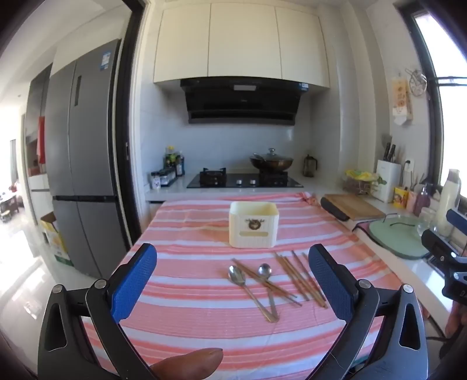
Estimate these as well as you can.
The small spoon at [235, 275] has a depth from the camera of four hundred forty-one millimetres.
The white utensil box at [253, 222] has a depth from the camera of five hundred fifty-seven millimetres.
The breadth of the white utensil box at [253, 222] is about one hundred fifty-seven millimetres.
